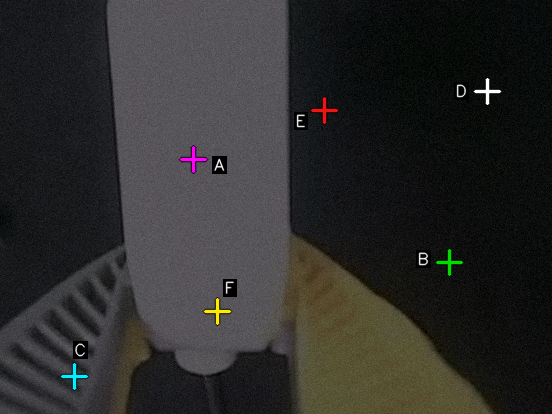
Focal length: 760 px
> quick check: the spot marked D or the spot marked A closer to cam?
spot marked A
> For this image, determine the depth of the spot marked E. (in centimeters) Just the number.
15.7
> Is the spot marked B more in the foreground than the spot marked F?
nope
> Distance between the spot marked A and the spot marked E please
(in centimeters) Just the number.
6.0
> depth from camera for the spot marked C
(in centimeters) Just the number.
9.5
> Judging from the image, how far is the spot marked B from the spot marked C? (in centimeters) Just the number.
9.4
